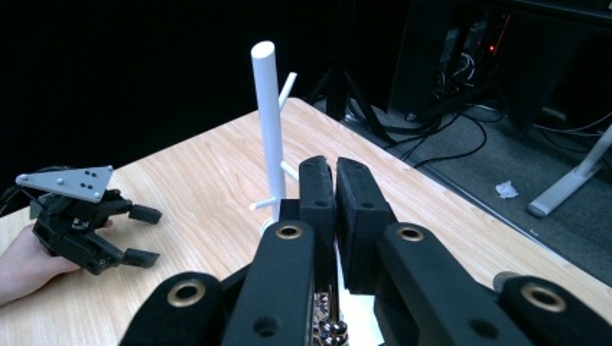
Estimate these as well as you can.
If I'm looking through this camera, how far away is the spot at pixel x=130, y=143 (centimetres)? That's 111.5 centimetres.
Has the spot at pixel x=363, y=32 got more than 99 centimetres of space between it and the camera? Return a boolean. true
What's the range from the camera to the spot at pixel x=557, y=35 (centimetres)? Estimated at 124.7 centimetres.
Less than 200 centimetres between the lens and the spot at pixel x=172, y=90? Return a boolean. true
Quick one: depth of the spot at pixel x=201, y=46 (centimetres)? It's roughly 111.7 centimetres from the lens.
